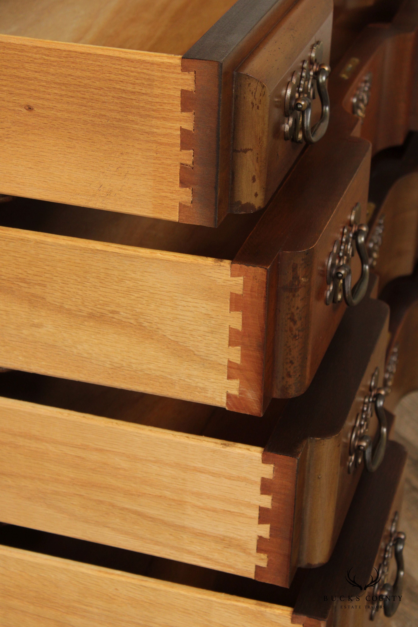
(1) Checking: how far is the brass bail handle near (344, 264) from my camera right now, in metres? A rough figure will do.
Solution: Depth: 0.70 metres.
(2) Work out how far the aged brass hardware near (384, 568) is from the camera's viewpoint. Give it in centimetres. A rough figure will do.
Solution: Estimated at 81 centimetres.
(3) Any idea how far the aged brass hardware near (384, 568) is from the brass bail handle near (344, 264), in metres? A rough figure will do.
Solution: They're about 0.24 metres apart.
